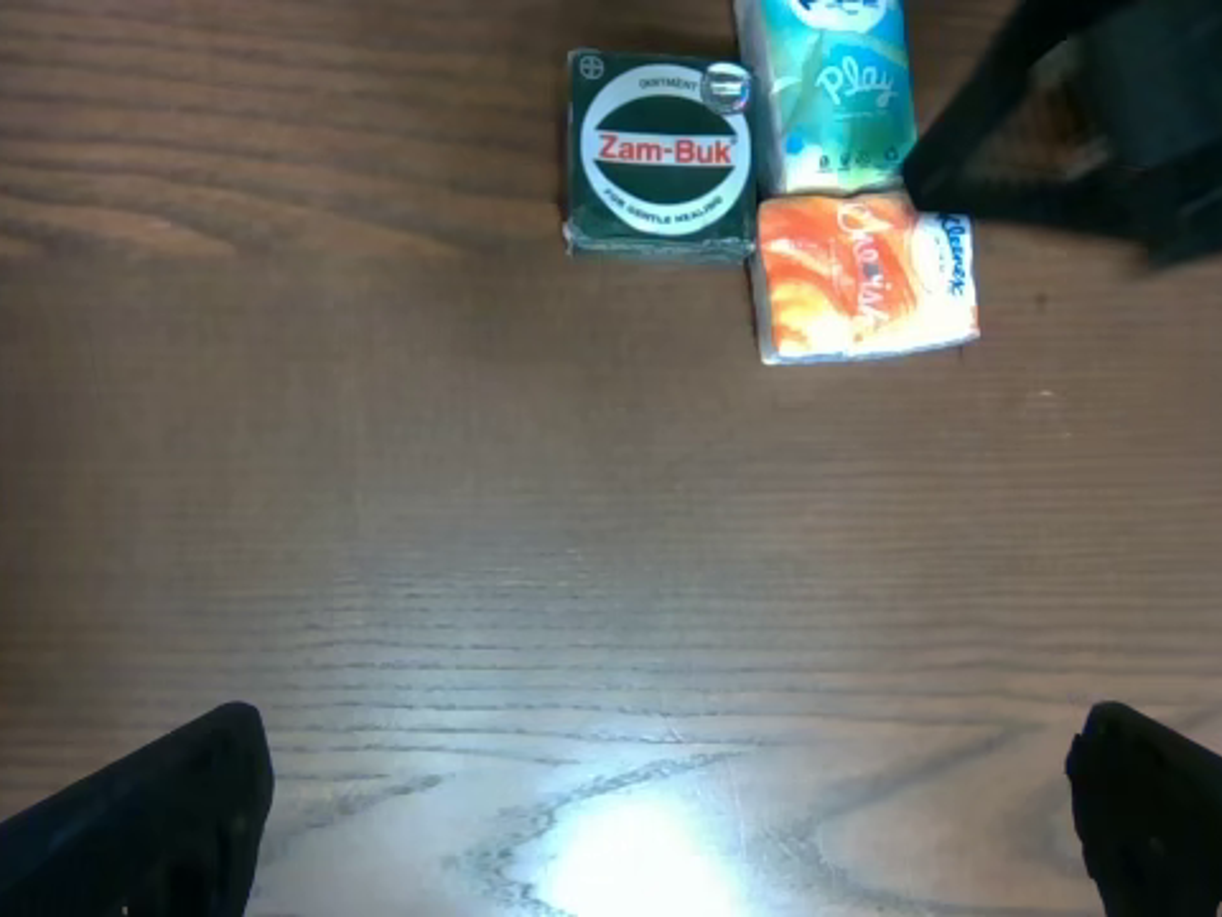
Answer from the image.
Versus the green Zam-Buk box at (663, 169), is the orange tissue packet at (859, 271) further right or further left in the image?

right

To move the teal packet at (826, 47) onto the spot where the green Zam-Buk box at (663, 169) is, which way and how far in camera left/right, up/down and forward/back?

0.053m to the left, 0.039m down and 0.004m forward

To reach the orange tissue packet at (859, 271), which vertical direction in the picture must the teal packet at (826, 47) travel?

down

